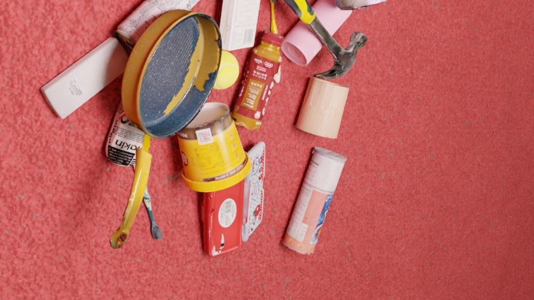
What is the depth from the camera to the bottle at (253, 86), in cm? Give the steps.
Edge pixels: (275, 33), (244, 127)
Physical size across the line of sight: about 17.6 cm
Size in the image = sqrt((275 - 244)^2 + (127 - 33)^2) = 99 px
Focal length: about 620 px
Distance from the camera = focal length * physical size / size in the image = 620 * 17.6 / 99 = 110.2 cm
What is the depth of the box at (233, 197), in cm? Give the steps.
Edge pixels: (262, 141), (210, 255)
Physical size across the line of sight: about 23.3 cm
Size in the image = sqrt((262 - 210)^2 + (255 - 141)^2) = 125 px
Distance from the camera = focal length * physical size / size in the image = 620 * 23.3 / 125 = 115.6 cm
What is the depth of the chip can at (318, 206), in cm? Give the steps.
Edge pixels: (330, 150), (295, 251)
Physical size across the line of sight: about 22.4 cm
Size in the image = sqrt((330 - 295)^2 + (251 - 150)^2) = 107 px
Distance from the camera = focal length * physical size / size in the image = 620 * 22.4 / 107 = 129.8 cm
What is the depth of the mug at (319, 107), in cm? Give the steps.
Edge pixels: (329, 81), (314, 135)
Physical size across the line of sight: about 11.3 cm
Size in the image = sqrt((329 - 314)^2 + (135 - 81)^2) = 56 px
Distance from the camera = focal length * physical size / size in the image = 620 * 11.3 / 56 = 125.1 cm
